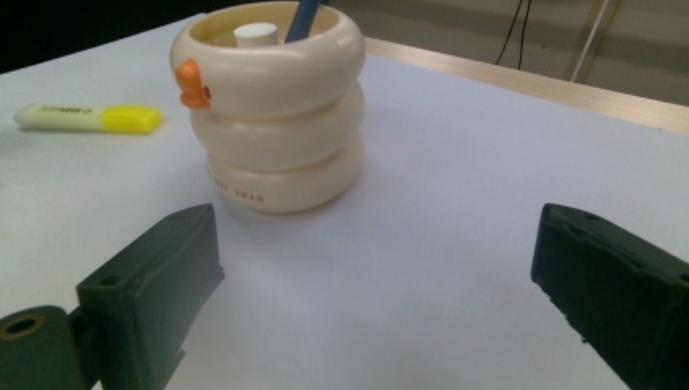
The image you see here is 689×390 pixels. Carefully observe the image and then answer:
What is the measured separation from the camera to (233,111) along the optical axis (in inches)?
6.49

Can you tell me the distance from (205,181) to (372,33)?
61.49 inches

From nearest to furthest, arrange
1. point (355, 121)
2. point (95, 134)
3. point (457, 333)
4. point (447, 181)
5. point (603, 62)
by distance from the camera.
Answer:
point (457, 333) → point (355, 121) → point (447, 181) → point (95, 134) → point (603, 62)

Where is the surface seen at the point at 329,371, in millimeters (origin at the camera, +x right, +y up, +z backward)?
(-6, -74, -147)

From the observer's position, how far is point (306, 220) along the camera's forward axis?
0.212m

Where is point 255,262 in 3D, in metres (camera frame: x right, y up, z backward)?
(-0.047, -0.037, -0.189)

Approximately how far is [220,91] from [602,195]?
0.751 ft

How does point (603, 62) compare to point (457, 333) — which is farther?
point (603, 62)

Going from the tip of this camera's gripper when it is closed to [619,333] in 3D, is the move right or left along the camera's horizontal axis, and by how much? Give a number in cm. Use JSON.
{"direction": "right", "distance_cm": 4.5}

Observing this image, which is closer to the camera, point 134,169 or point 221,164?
point 221,164

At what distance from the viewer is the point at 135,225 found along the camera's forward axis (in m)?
0.213

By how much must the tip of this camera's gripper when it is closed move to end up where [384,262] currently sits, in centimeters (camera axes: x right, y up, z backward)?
(1.2, -2.9, -7.4)

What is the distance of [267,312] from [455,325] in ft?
0.287

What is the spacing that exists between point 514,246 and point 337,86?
0.415ft

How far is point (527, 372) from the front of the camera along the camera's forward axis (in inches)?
5.63

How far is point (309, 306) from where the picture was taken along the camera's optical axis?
0.555 ft

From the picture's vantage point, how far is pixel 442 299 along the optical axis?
0.169m

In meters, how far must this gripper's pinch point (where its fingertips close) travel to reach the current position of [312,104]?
0.080

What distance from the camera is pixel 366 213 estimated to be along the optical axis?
0.214 metres

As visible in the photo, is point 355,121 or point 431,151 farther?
point 431,151

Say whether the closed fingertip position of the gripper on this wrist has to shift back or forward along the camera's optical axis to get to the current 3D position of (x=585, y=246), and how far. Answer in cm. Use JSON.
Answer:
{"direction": "back", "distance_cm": 3.8}

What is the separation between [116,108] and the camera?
29.4 centimetres

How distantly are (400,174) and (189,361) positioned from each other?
0.531ft

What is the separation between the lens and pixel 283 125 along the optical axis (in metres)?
0.174

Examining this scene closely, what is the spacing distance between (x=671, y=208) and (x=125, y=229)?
0.326 m

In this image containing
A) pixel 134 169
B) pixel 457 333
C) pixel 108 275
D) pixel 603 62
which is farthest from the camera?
pixel 603 62

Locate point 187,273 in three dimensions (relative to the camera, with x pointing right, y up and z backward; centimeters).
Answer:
(-3.3, -1.7, -7.4)
